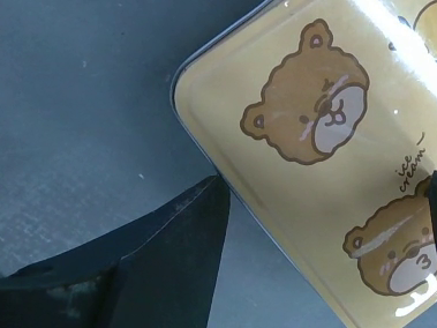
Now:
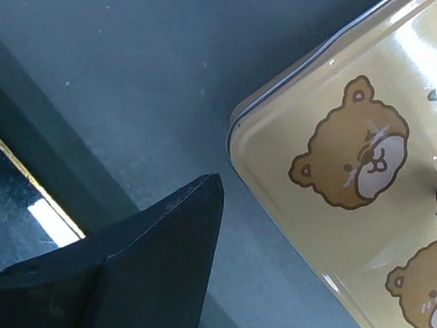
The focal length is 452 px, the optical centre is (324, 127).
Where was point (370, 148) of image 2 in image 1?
moved
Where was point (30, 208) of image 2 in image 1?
out of view
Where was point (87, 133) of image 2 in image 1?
out of view
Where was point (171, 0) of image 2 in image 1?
out of view
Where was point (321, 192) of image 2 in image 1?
moved
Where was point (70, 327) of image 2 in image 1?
on the gripper
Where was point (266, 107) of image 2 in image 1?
moved
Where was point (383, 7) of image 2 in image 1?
moved
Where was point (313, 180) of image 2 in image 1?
moved
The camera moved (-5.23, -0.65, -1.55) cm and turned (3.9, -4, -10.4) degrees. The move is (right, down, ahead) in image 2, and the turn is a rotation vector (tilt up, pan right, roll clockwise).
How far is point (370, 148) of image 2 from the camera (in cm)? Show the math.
In image 1: it moved, so can't triangulate
Depth by eye ≈ 13.7 cm
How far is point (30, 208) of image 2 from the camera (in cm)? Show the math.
In image 1: out of view, so can't triangulate
Depth by eye ≈ 16.4 cm
